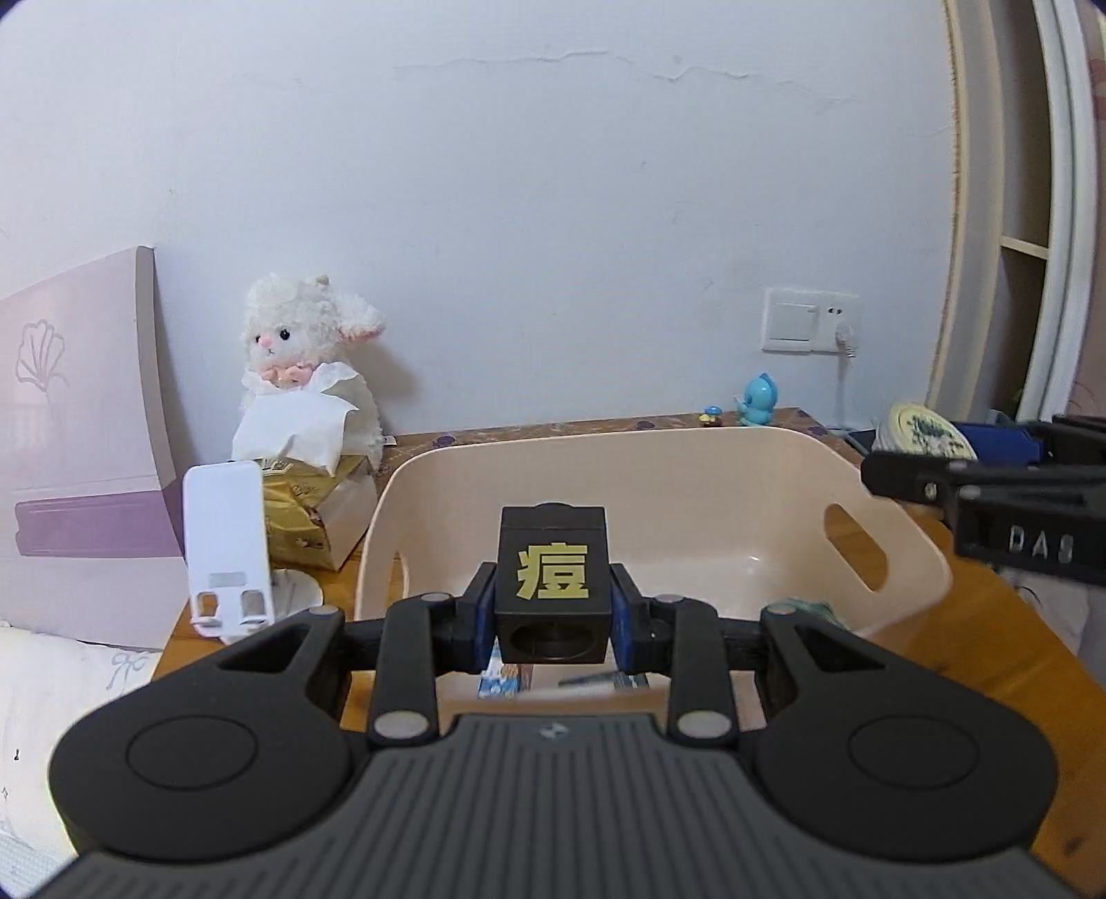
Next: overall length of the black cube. 4.5 cm
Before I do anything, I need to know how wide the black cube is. 2.9 cm
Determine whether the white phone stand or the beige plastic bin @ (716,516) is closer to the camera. The white phone stand
